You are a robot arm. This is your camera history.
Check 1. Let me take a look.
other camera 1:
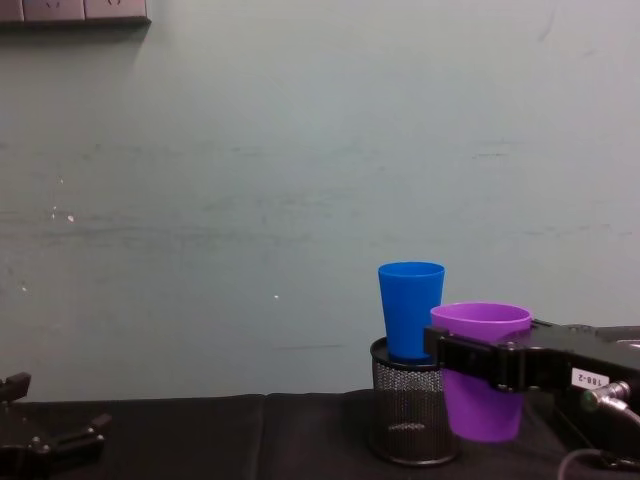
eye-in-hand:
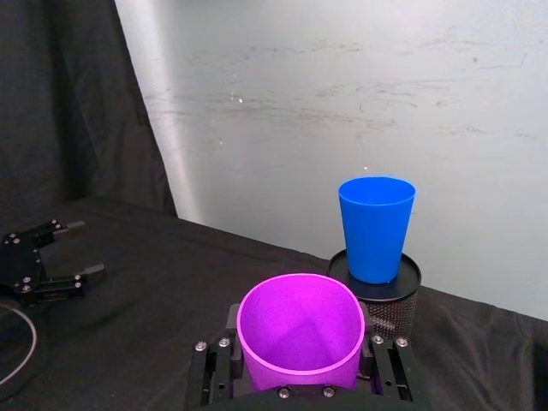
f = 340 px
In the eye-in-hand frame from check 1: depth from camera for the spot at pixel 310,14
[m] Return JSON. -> {"value_m": 0.666}
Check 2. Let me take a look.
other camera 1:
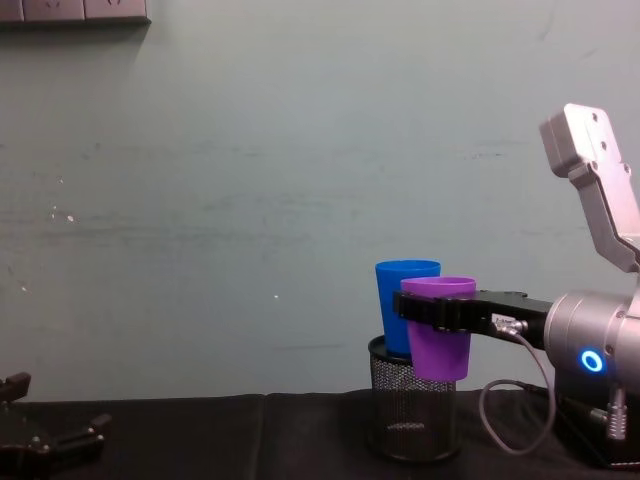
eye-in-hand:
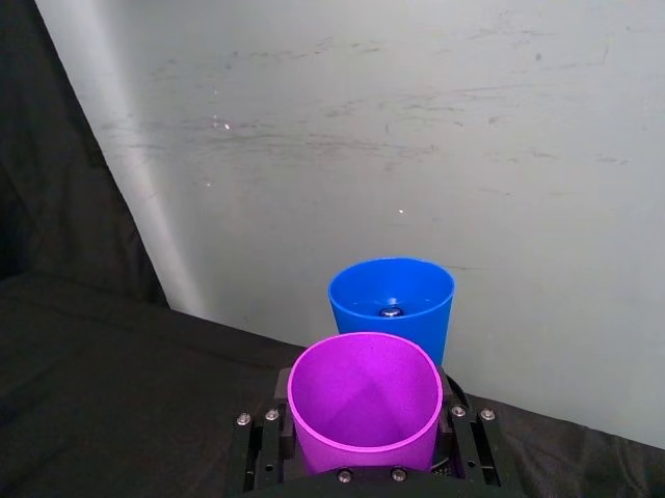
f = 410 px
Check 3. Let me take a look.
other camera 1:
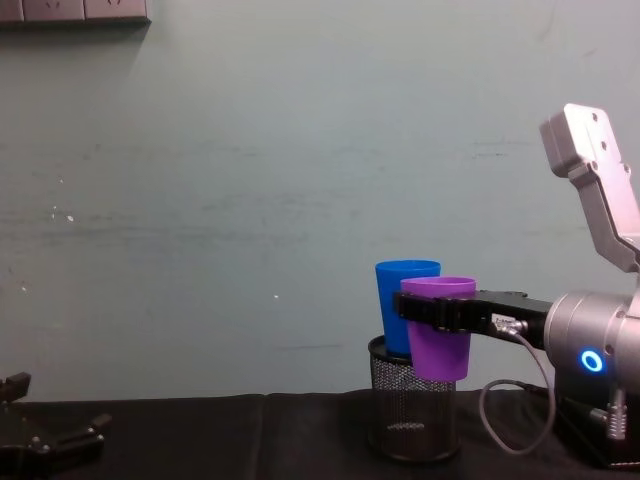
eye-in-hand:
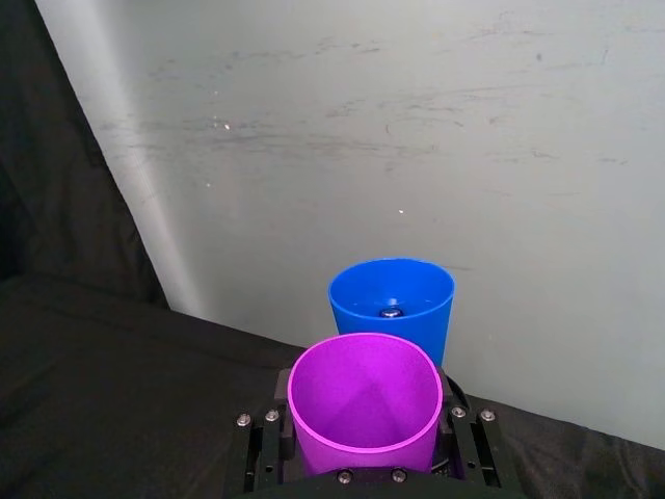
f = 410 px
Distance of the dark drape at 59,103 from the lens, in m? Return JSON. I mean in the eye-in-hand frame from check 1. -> {"value_m": 0.767}
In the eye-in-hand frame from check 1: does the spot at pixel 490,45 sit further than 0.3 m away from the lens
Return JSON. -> {"value": true}
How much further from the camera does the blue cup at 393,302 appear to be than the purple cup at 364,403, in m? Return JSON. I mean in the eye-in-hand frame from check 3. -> {"value_m": 0.073}
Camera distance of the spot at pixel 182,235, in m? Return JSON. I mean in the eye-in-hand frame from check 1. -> {"value_m": 0.608}
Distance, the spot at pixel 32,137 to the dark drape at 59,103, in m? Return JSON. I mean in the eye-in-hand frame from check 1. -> {"value_m": 0.100}
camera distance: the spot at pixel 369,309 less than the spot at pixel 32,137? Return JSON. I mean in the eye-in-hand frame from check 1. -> {"value": true}
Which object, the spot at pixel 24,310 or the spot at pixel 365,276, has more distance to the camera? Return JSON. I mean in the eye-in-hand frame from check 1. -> {"value": "spot at pixel 24,310"}
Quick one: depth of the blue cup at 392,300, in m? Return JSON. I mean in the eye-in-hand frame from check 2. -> {"value_m": 0.233}
